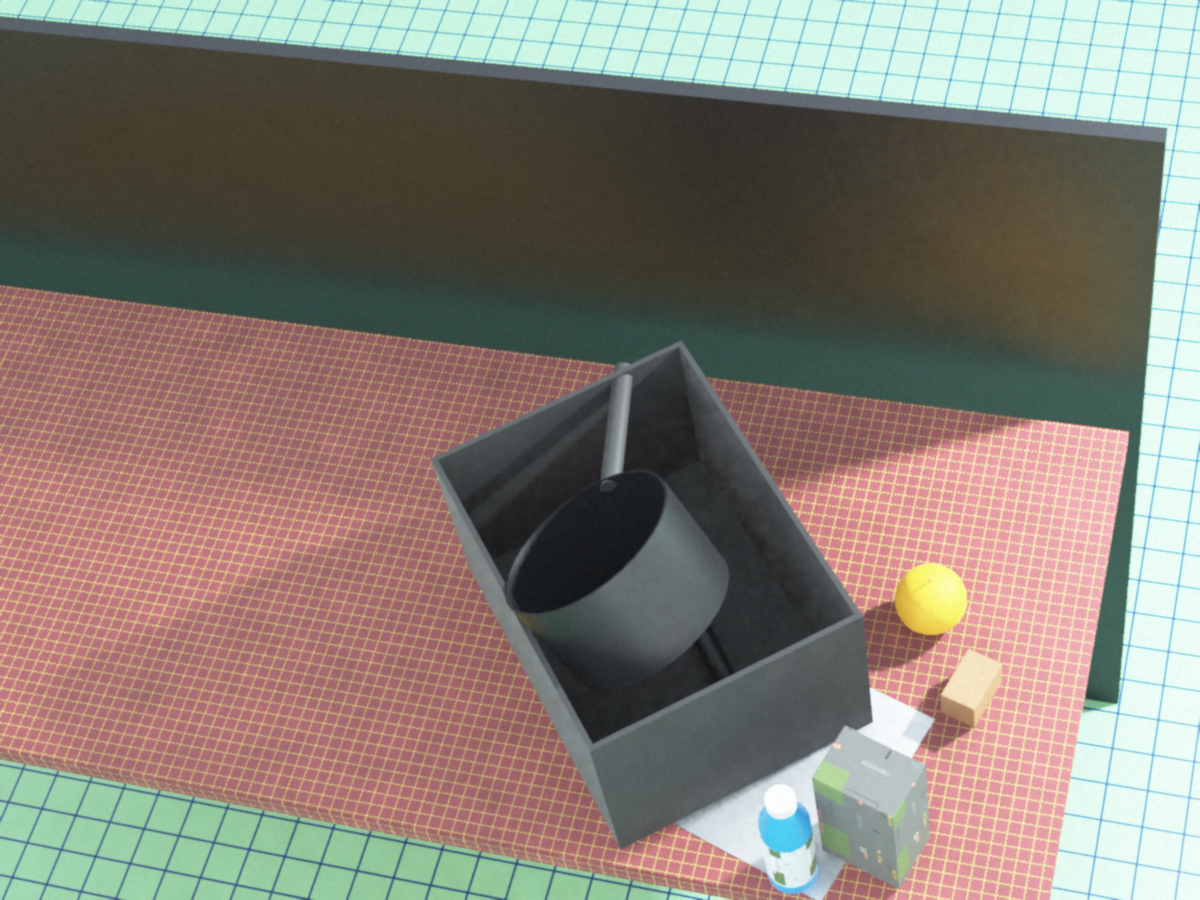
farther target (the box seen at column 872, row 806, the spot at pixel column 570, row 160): spot at pixel column 570, row 160
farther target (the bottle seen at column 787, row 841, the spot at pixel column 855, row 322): spot at pixel column 855, row 322
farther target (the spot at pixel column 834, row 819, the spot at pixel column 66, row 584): spot at pixel column 66, row 584
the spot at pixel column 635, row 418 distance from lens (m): 2.53
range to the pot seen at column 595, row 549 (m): 2.41
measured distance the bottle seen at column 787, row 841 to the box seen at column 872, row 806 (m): 0.10
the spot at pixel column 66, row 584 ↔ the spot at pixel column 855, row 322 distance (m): 0.97
